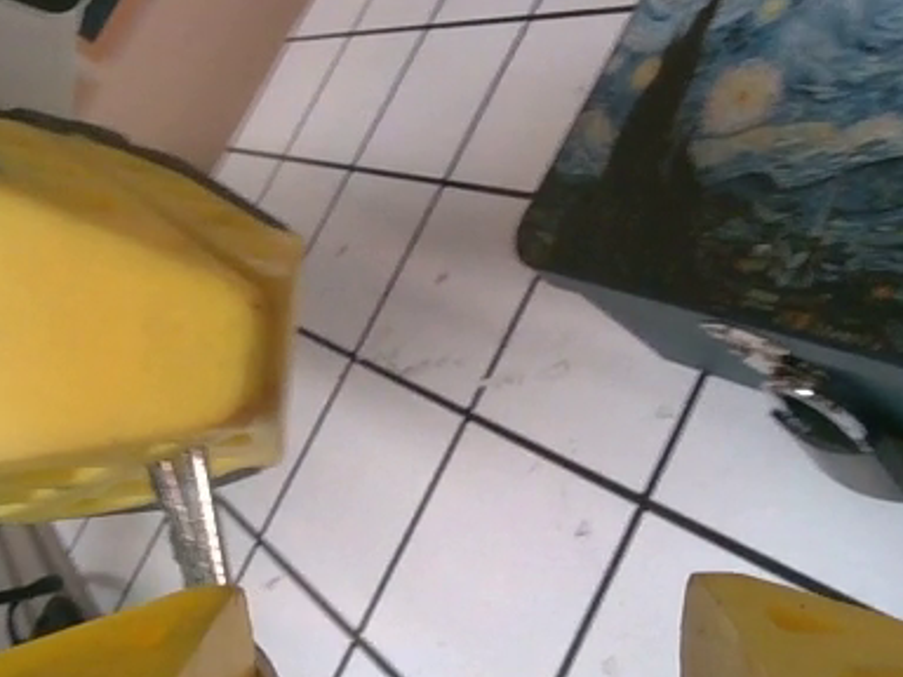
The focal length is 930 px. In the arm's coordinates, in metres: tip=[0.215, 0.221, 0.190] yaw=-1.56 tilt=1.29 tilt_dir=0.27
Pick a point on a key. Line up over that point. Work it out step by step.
Key: at (184, 527)
Going straight down, the gripper lands: below the picture
Error right in the picture ≈ -0.025 m
Error up in the picture ≈ 0.013 m
Picture right, in the arm's axes = (cos(yaw), sin(yaw)) = (cos(-1.56), sin(-1.56)) = (0.011, -1.000)
Picture up, in the arm's axes = (-sin(yaw), cos(yaw)) = (1.000, 0.011)
Move = error right * picture right + error up * picture up = -0.025 * (0.011, -1.000) + 0.013 * (1.000, 0.011) = (0.013, 0.025) m
New position = tip + move = (0.215, 0.221) + (0.013, 0.025) = (0.228, 0.246) m
Distance to move = sqrt(0.013^2 + 0.025^2) = 0.028 m
Lined up before the move (within 0.02 m)? 0.028 >= 0.02, so no
